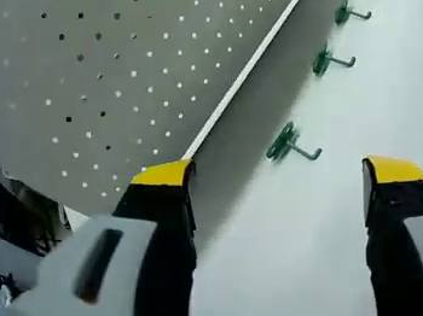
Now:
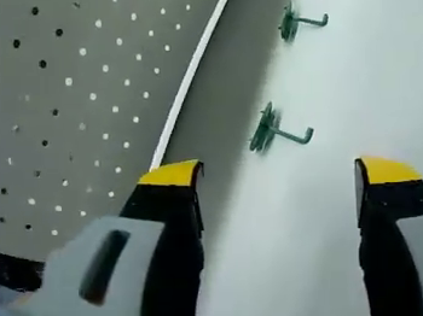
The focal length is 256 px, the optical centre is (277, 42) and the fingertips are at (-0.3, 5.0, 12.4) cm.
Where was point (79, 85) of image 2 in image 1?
[124, 96]
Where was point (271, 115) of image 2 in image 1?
[291, 132]
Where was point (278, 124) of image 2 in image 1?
[295, 141]
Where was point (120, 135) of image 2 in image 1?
[151, 143]
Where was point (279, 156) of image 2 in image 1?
[291, 168]
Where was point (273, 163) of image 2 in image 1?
[285, 173]
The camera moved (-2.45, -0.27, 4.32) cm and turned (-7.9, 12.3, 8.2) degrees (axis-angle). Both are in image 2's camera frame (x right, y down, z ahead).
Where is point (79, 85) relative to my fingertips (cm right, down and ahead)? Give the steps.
In image 1: (124, 96)
Lens distortion: too large to triangulate
Depth ≈ 14.7 cm
Right of the camera ≈ -14.8 cm
Down from the camera ≈ 3.2 cm
From the fingertips = (right, down, depth) - fingertips = (-14.8, 3.2, 14.7) - (-0.3, 5.0, 12.4) = (-14.5, -1.8, 2.3) cm
Is that point where the fingertips would close? no
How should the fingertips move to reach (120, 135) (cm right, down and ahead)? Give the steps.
In image 1: (151, 143)
Lens distortion: too large to triangulate
Depth ≈ 18.1 cm
Right of the camera ≈ -13.6 cm
Down from the camera ≈ 8.1 cm
From the fingertips = (right, down, depth) - fingertips = (-13.6, 8.1, 18.1) - (-0.3, 5.0, 12.4) = (-13.3, 3.1, 5.7) cm
Is that point where the fingertips would close? no
